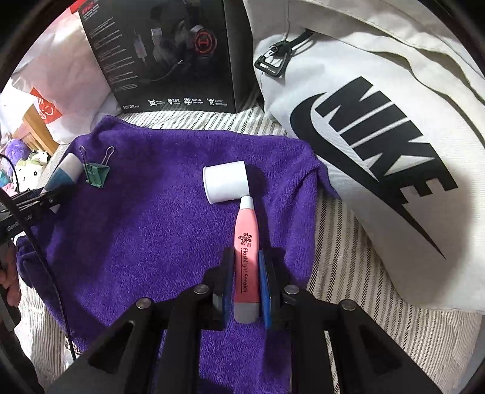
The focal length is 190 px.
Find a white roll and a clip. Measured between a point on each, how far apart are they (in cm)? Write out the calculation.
White roll: at (226, 183), depth ≈ 13.2 cm
Clip: at (97, 174), depth ≈ 16.0 cm
Gap in the image plane ≈ 15.5 cm
Depth gap = 16.0 - 13.2 = 2.8 cm
Total distance = √(gap in the image plane² + depth gap²) = √(15.5² + 2.8²) = 15.8 cm
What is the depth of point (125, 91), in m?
0.201
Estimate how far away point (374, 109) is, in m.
0.075
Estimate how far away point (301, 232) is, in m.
0.109
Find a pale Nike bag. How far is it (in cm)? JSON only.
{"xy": [379, 136], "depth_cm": 7.8}
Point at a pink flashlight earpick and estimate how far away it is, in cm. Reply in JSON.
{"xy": [246, 242], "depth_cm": 12.0}
